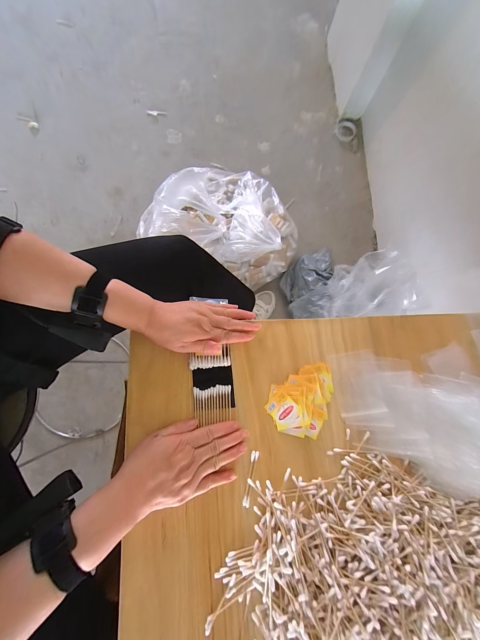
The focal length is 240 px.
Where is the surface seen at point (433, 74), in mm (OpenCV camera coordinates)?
(637, -809, 804)

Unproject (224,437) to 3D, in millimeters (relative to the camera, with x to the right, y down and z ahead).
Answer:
(-22, 168, 349)

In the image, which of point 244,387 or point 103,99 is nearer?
point 244,387

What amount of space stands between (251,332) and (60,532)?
317 mm

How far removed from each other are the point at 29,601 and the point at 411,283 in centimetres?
81.8

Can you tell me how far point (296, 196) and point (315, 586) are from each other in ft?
3.703

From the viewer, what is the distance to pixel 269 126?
1.101 meters

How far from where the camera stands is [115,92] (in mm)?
1054

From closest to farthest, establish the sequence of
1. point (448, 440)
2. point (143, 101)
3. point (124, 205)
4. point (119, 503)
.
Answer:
1. point (119, 503)
2. point (448, 440)
3. point (124, 205)
4. point (143, 101)

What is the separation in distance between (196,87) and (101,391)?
1.373 metres

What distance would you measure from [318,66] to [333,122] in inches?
15.00

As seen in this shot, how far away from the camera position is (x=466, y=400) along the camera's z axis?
0.351 meters

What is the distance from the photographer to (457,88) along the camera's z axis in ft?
2.524

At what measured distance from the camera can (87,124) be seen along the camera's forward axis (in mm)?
986

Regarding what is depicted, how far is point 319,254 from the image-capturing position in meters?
0.953

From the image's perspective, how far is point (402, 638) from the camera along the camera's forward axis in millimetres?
275

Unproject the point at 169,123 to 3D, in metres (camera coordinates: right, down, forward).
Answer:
(-0.312, -0.868, 1.074)

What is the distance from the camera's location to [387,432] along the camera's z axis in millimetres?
360

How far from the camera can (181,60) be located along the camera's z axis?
124.3 cm

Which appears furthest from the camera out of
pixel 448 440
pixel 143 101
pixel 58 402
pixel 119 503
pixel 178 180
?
pixel 143 101

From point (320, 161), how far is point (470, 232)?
0.683 meters

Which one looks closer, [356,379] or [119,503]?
[119,503]

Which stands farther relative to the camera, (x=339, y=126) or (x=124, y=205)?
(x=339, y=126)
